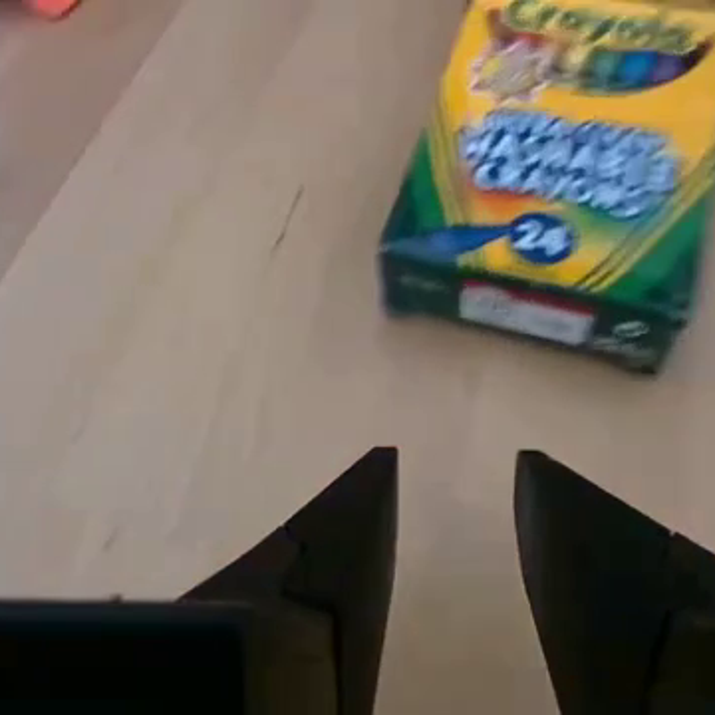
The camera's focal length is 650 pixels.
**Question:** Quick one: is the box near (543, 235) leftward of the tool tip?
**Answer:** no

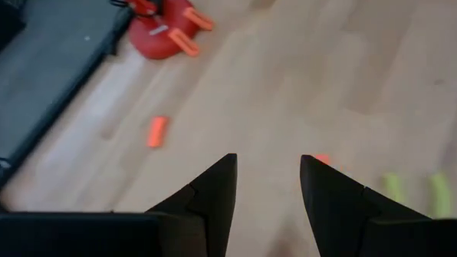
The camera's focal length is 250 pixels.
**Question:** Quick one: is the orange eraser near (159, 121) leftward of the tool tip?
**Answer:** yes

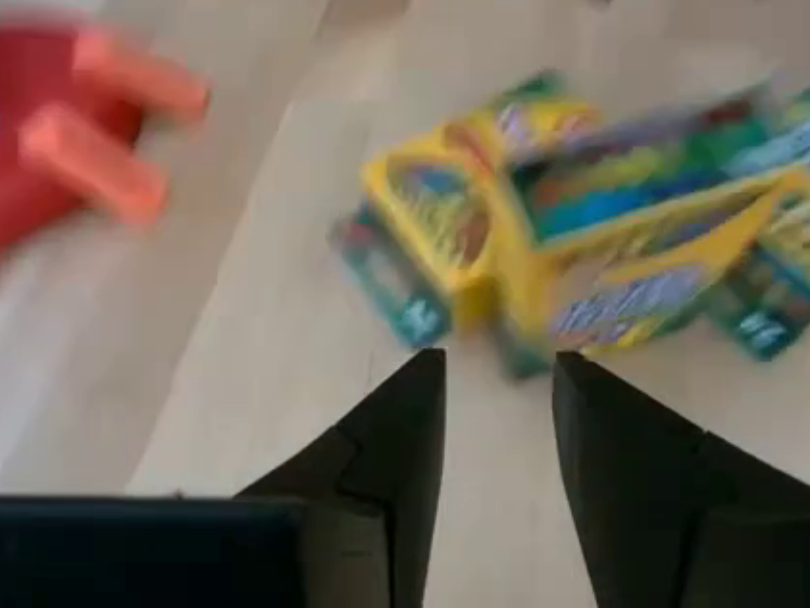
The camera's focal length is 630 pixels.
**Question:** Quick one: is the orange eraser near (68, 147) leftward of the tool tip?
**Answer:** yes

